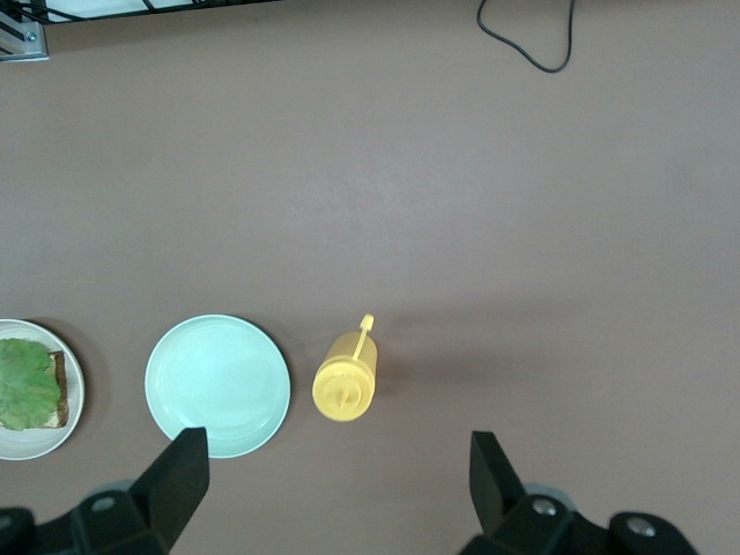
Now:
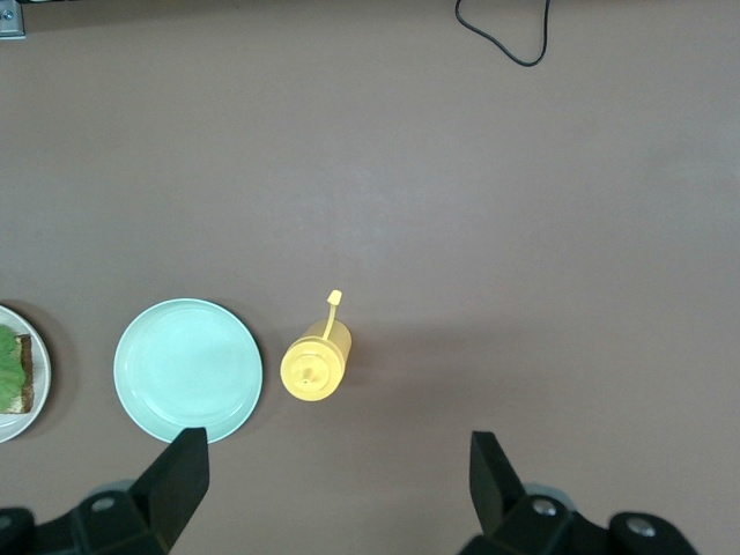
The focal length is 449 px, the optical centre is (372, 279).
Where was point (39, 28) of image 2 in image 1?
[62, 48]
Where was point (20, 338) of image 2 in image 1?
[53, 355]
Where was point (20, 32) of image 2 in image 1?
[43, 54]
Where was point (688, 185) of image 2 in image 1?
[718, 190]
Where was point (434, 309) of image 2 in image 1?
[459, 320]
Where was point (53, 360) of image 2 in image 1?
[86, 376]
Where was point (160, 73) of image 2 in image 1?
[181, 90]
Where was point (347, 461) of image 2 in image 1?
[375, 471]
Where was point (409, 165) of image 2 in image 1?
[433, 177]
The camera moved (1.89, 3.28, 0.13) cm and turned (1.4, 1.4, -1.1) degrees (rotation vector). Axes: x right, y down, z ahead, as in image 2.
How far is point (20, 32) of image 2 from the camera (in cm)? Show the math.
In image 1: (43, 54)
Lens distortion: small
Without the rotation = (43, 54) rotated by (-1.4, -1.4, 1.1) degrees = (34, 57)
Disparity in y = 57 - 32 = 25 px
Pixels from centre = 57 - 279 = -222 px
Depth = (focal length · move down - pixels from centre · move ahead) / disparity = (449 · 3.28 - (-222) · 0.13) / 25 = (1472.72 - (-28.86)) / 25 = 1501.58 / 25 = 60.1 cm
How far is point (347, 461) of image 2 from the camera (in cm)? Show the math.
In image 1: (375, 471)
Lens distortion: small
Without the rotation = (375, 471) rotated by (-1.4, -1.4, 1.1) degrees = (360, 484)
Disparity in y = 484 - 461 = 23 px
Pixels from centre = 484 - 279 = 205 px
Depth = (focal length · move down - pixels from centre · move ahead) / disparity = (449 · 3.28 - 205 · 0.13) / 23 = (1472.72 - 26.65) / 23 = 1446.07 / 23 = 62.9 cm
